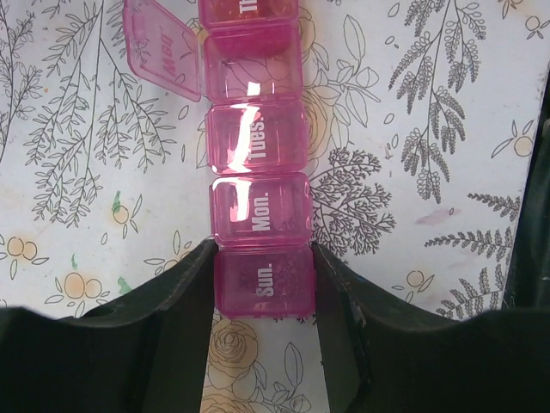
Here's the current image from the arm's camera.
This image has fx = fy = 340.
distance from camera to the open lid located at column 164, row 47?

Judging by eye, the open lid located at column 164, row 47 is 12.4 centimeters from the camera.

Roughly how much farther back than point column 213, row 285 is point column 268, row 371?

The difference in camera distance, point column 268, row 371 minus point column 213, row 285, is 2.2 centimeters.

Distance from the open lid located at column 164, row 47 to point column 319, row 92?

As the crow flies, point column 319, row 92 to the open lid located at column 164, row 47 is 6.7 centimeters.

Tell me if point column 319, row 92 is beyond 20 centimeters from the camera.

Nope.

